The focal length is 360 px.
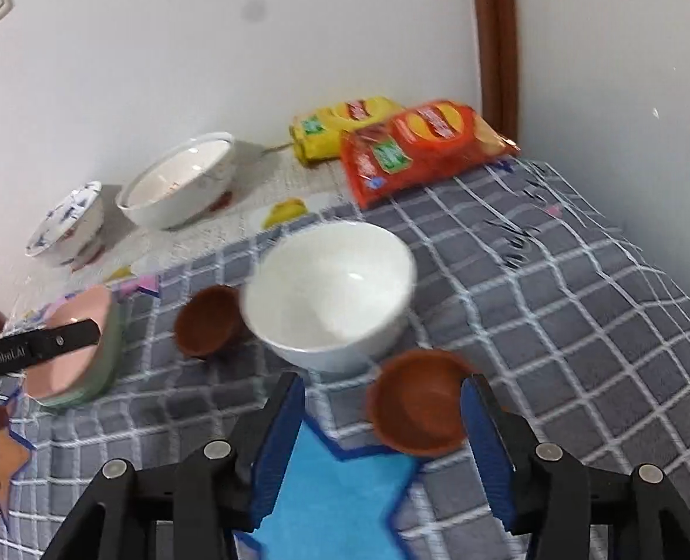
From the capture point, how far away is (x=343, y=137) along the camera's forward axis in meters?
0.42

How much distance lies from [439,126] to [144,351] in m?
0.40

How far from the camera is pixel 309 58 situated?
19.63 inches

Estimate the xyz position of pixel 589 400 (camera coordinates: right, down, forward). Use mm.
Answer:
(165, 82, 195)

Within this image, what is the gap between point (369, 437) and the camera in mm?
222

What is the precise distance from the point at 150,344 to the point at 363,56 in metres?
0.52

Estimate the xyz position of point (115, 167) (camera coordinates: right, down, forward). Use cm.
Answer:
(-41.8, -20.2, 53.4)

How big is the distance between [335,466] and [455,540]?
91 millimetres

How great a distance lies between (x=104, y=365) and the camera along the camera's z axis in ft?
0.96

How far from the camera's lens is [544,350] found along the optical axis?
0.762ft

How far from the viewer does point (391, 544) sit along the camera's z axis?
0.17 metres

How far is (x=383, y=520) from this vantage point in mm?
182

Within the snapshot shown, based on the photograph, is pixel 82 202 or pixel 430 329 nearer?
pixel 430 329

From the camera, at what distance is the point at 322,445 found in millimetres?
225

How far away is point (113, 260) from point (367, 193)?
39.1 centimetres

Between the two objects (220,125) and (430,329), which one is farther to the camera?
(220,125)

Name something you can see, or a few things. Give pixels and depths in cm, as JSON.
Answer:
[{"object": "empty white bowl", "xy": [329, 289], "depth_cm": 29.2}, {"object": "grey checked cloth", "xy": [581, 313], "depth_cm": 24.1}, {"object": "small brown bowl", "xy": [417, 404], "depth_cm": 22.1}]

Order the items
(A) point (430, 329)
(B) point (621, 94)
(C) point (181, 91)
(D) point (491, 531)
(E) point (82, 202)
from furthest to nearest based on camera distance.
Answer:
(E) point (82, 202)
(C) point (181, 91)
(B) point (621, 94)
(A) point (430, 329)
(D) point (491, 531)
